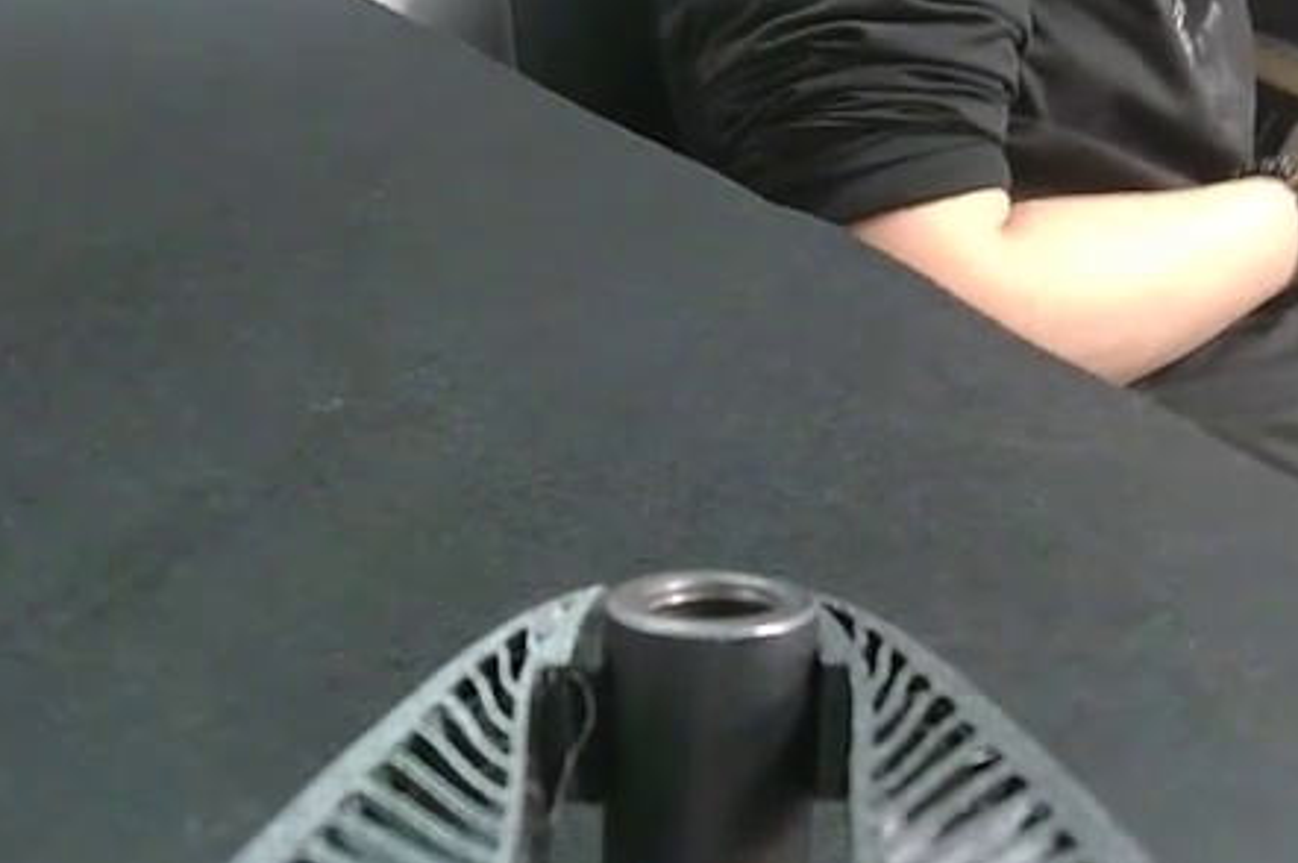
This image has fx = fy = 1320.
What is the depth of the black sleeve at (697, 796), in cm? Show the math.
Real size ≈ 2.0 cm
Opposite edges: (600, 798), (815, 794)
Size in pixels = √((815 - 600)² + (798 - 794)²) = 215 px
Depth = focal length · real size / size in pixels = 1320 · 2.0 / 215 = 12.3 cm
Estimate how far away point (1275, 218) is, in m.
0.536
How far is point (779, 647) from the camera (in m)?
0.118
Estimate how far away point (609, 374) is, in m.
0.357
